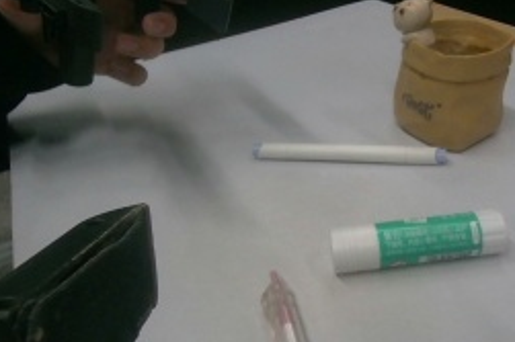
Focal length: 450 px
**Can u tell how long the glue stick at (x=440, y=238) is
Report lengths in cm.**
It's 9.4cm long.

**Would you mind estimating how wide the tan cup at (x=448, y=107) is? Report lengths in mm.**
I'd put it at 76mm.

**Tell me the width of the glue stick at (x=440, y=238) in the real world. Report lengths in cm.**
Looks like 2.3cm.

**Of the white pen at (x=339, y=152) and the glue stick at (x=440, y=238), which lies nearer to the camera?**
The closer one is the glue stick.

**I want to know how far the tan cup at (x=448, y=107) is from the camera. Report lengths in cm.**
Depth: 31.6cm.

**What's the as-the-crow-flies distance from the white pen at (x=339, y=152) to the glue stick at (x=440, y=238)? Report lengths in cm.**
I get 12.1cm.

